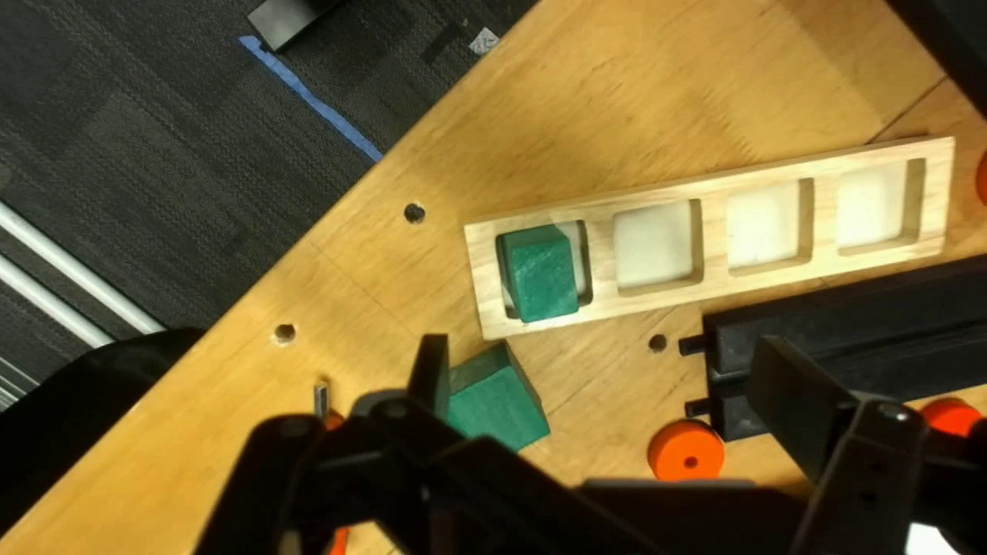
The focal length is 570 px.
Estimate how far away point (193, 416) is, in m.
0.263
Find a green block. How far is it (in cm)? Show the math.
Position in the image: (533, 249)
Endpoints: (530, 229), (547, 318)
Size in the image = sqrt((547 - 530)**2 + (318 - 229)**2) = 91 px
Actual size ~ 3.7 cm
Depth = focal length * actual size / size in the image = 570 * 3.7 / 91 = 23.2 cm
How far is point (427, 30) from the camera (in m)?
1.030
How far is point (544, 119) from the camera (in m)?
0.237
